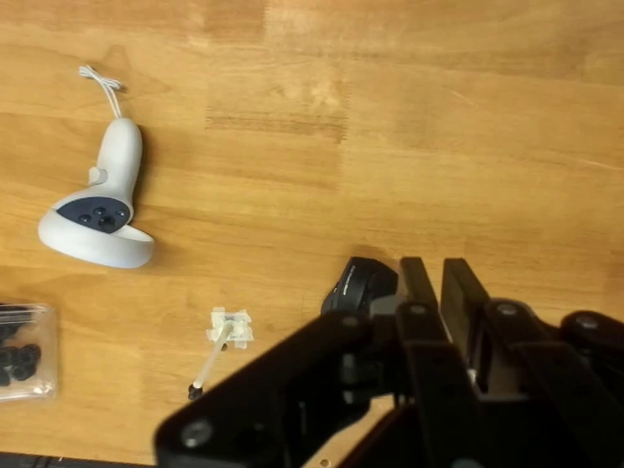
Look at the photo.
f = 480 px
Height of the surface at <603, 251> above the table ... 0.000 meters
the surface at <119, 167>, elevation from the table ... 0.034 meters
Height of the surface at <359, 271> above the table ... 0.017 meters
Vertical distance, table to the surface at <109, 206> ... 0.036 meters
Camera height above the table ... 0.473 meters
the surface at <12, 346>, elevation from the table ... 0.017 meters
